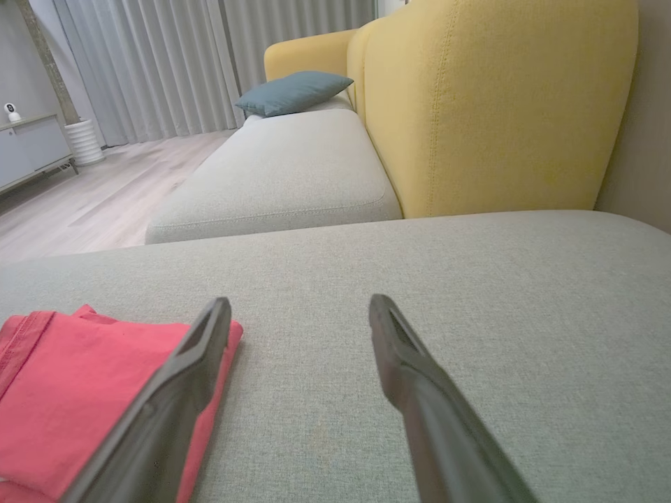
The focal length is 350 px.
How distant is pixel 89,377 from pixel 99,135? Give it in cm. ~446 centimetres
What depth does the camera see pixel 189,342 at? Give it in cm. Roughly 8 centimetres from the viewpoint.
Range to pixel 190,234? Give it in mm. Looks like 696 millimetres.
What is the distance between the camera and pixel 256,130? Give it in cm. About 135 centimetres from the camera.
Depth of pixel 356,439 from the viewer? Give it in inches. I'd estimate 9 inches.
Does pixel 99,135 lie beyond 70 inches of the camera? yes
